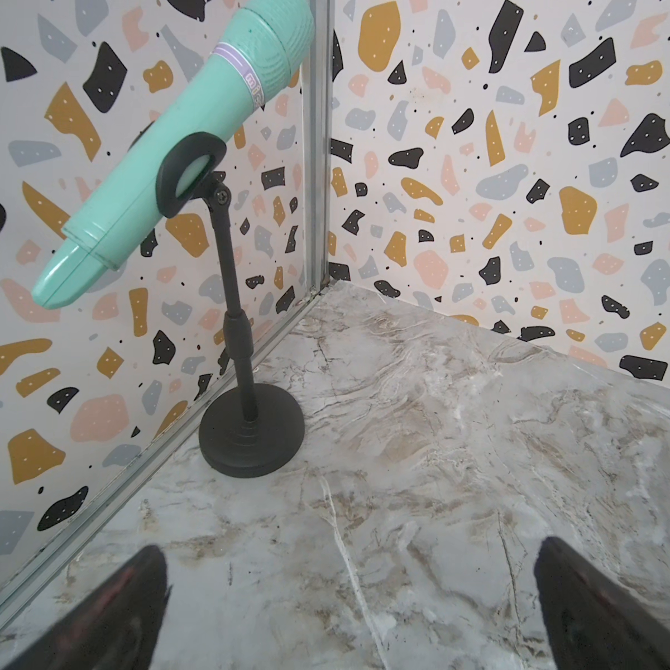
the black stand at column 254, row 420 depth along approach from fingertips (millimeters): 270
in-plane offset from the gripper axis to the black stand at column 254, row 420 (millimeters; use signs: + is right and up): (-105, -163)
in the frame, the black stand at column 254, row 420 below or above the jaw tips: above
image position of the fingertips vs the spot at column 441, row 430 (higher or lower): lower
